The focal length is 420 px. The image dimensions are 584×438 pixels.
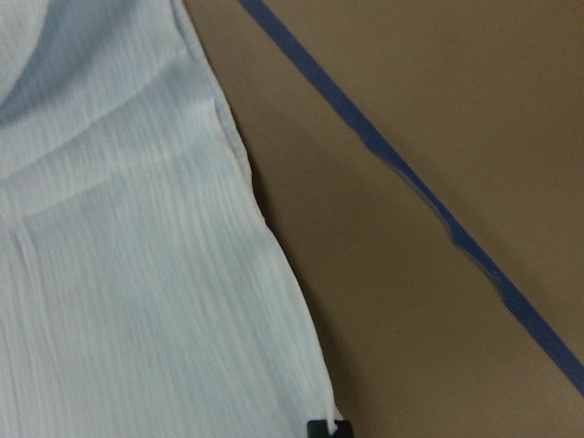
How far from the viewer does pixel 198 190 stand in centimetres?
22.9

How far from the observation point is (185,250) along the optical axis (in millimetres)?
228

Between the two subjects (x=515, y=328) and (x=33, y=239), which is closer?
(x=515, y=328)

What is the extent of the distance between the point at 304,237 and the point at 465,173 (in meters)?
0.089

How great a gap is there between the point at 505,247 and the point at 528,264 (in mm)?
14

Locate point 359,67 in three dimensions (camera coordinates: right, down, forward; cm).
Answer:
(3.5, -7.9, 22.1)

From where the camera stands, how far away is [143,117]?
23.2 cm

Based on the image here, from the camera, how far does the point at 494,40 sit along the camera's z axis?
215 mm

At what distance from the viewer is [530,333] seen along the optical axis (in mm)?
213

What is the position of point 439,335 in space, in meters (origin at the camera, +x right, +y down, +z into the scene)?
(0.075, 0.061, 0.217)

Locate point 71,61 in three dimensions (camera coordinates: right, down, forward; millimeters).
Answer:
(-124, -87, 235)

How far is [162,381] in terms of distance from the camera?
0.230 m

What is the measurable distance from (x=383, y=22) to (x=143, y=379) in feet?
0.754

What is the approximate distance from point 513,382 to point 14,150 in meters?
0.295

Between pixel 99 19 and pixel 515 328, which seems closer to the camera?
pixel 515 328

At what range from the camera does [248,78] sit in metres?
0.227

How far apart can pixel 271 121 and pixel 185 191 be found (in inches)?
2.35

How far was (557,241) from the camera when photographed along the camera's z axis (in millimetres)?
212

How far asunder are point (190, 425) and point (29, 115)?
0.632 feet

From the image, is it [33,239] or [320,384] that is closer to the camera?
[320,384]

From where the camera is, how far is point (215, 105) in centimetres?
22.8
